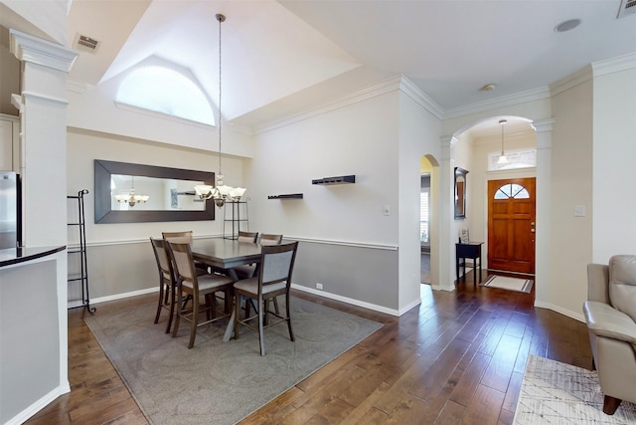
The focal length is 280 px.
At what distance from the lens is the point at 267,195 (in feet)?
17.8

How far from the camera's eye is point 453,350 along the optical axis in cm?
269

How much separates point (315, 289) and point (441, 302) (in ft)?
6.31

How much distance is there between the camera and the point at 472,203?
6.50m

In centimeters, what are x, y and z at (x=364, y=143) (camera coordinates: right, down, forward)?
(66, -97, 393)

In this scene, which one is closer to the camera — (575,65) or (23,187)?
(23,187)

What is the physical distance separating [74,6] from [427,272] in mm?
6608

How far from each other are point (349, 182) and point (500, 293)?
123 inches

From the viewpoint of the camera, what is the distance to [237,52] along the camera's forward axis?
13.7 ft

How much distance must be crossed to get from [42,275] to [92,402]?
0.96 meters

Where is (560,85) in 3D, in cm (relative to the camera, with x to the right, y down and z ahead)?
(320, -167, 364)

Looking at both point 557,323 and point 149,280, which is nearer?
point 557,323

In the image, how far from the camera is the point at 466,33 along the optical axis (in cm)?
267

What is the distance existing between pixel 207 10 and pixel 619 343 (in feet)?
16.4

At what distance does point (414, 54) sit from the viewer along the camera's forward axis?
304 cm

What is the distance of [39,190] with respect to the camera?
6.46 feet

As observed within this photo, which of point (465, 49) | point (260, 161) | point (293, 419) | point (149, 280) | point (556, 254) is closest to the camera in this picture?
point (293, 419)

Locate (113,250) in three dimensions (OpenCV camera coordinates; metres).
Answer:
(-3.14, 0.58, 4.26)

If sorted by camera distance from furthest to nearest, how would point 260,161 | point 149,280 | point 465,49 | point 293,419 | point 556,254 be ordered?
point 260,161 > point 149,280 > point 556,254 > point 465,49 > point 293,419

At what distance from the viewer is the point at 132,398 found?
6.56 ft

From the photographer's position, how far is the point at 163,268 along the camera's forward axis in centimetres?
331

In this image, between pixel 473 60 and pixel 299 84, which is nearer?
pixel 473 60

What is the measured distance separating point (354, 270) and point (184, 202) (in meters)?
3.32
